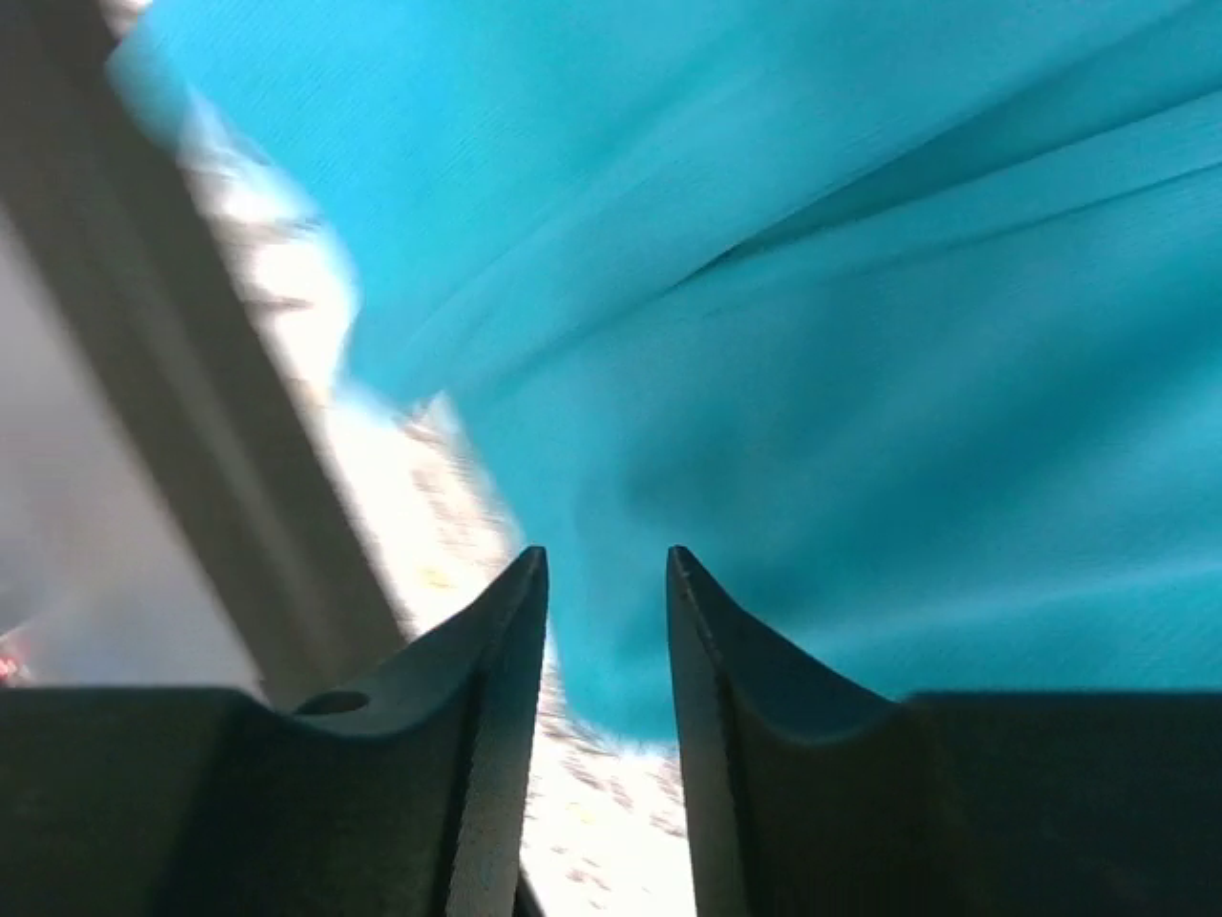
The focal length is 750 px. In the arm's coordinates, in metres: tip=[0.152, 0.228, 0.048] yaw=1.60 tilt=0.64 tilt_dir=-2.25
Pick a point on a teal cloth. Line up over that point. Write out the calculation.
Teal cloth: pixel (825, 295)
Spot straight below the gripper: (674, 494)
Offset right in the picture ≈ 0.027 m
Offset up in the picture ≈ 0.048 m
Picture right, in the arm's axes = (cos(yaw), sin(yaw)) = (cos(1.60), sin(1.60)) = (-0.029, 1.000)
Picture up, in the arm's axes = (-sin(yaw), cos(yaw)) = (-1.000, -0.029)
Move = offset right × picture right + offset up × picture up = 0.027 × (-0.029, 1.000) + 0.048 × (-1.000, -0.029) = (-0.049, 0.026) m
Goal = tip + move = (0.152, 0.228) + (-0.049, 0.026) = (0.103, 0.254) m
Length of the move = √((-0.049)² + 0.026²) = 0.055 m
Lined up already (within 0.02 m)? 0.055 ≥ 0.02, so no
